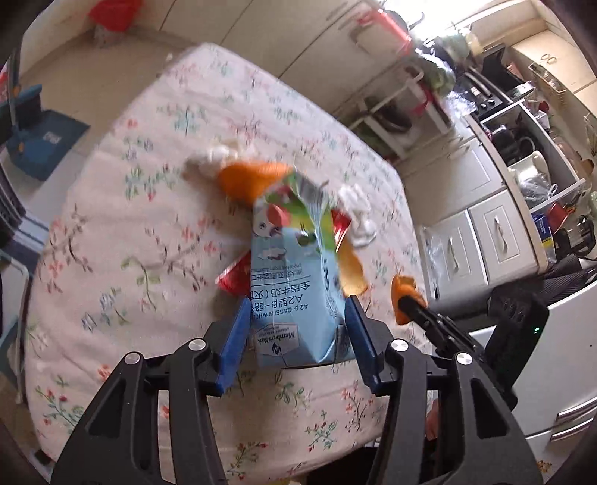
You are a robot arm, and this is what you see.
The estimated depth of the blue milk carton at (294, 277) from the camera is 124 mm.
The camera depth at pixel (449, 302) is 729 mm.
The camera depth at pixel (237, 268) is 161 mm.
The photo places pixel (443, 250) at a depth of 804 mm.
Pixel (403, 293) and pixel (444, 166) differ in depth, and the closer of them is pixel (403, 293).
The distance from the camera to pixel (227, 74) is 231 mm.
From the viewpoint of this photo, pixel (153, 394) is 60 mm away.
